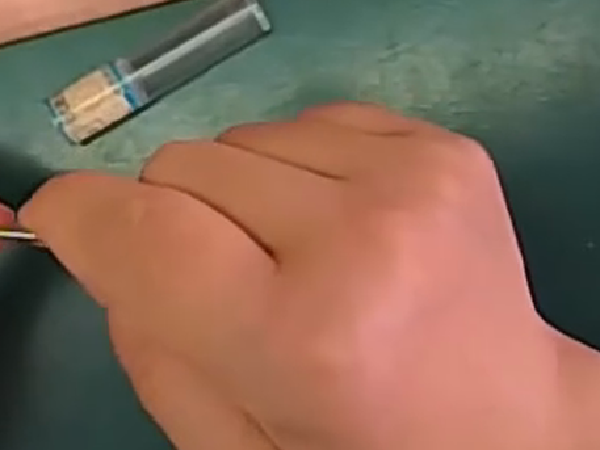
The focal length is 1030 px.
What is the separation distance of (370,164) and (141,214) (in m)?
0.041

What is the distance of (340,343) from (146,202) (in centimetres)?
4.1

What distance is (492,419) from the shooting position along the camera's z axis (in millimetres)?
200

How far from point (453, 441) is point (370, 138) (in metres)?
0.060

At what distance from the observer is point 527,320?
0.213 meters

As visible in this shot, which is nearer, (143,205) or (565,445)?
(143,205)

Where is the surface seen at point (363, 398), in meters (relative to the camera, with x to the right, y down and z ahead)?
(0.010, 0.028, 0.168)

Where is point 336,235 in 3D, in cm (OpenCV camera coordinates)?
(0.6, 0.2, 17.1)

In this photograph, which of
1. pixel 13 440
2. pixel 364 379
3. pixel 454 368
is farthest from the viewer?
pixel 13 440

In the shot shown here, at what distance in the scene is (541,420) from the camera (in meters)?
0.206

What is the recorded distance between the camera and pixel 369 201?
0.176m

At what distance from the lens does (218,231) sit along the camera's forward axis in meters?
0.172

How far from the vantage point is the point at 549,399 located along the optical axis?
0.681 feet

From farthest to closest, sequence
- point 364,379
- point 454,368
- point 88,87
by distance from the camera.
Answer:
1. point 88,87
2. point 454,368
3. point 364,379

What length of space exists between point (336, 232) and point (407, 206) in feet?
0.047

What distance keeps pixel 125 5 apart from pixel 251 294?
111 millimetres

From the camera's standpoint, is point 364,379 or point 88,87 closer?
point 364,379

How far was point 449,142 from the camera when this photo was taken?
197 mm

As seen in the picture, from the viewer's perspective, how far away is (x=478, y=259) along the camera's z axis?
195mm

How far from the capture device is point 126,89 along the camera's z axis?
9.78 inches

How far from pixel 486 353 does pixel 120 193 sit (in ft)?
0.249

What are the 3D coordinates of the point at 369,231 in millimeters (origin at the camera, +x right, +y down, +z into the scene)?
(12, 1, 171)

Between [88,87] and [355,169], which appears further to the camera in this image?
[88,87]
